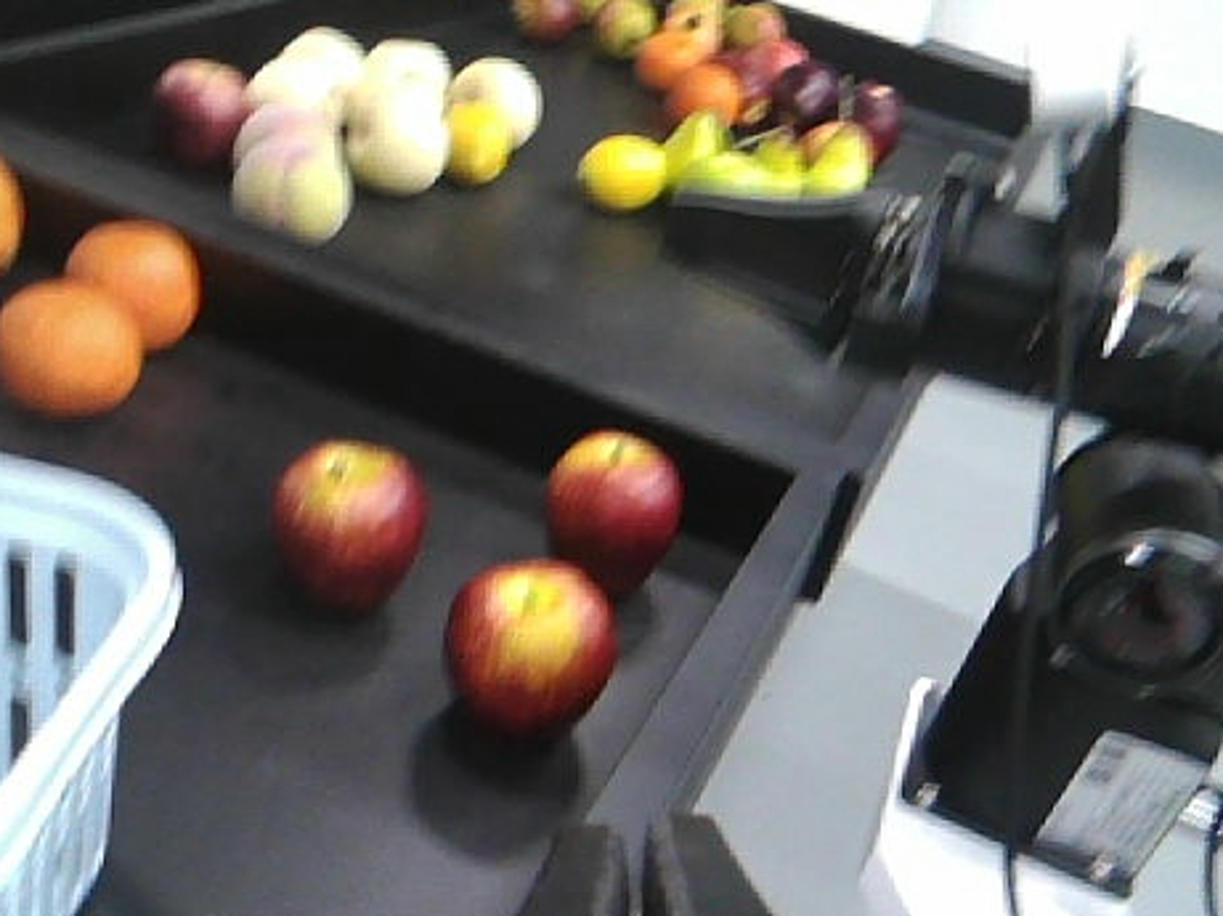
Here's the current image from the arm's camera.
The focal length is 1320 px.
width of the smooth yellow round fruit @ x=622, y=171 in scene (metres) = 0.078
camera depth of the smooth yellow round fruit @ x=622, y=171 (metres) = 1.171
